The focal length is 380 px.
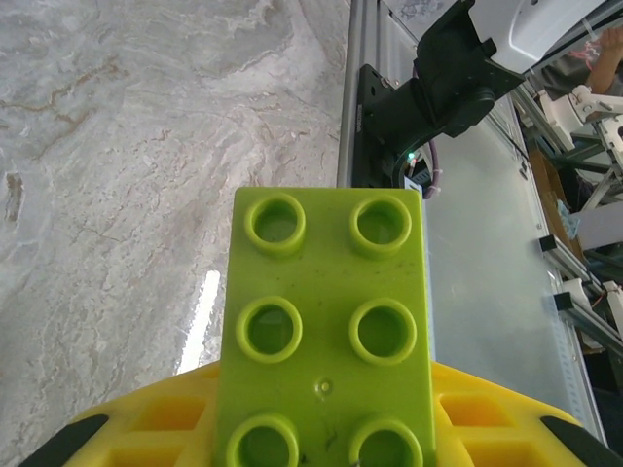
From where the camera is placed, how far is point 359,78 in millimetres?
444

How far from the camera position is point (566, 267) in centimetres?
74.1

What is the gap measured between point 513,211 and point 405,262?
2.310 feet

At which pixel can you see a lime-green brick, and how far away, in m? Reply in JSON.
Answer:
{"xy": [326, 331], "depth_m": 0.055}

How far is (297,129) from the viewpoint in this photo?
334 mm

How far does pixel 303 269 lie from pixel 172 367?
165 millimetres

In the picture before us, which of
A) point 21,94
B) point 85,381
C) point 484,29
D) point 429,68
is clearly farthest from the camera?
point 429,68

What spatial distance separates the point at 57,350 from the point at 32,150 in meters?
0.098

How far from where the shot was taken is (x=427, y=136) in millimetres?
385

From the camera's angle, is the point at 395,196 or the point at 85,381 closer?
the point at 395,196

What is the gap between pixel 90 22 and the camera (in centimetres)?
23.1

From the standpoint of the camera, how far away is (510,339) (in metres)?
0.480

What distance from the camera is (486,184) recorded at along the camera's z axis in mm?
627

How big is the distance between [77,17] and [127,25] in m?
0.030

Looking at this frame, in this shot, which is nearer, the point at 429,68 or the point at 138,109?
the point at 138,109

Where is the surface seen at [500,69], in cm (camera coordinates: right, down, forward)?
(14.8, -13.2, 30.3)

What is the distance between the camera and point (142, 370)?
0.601 feet

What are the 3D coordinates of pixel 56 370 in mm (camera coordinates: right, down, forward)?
(-110, 58, 161)
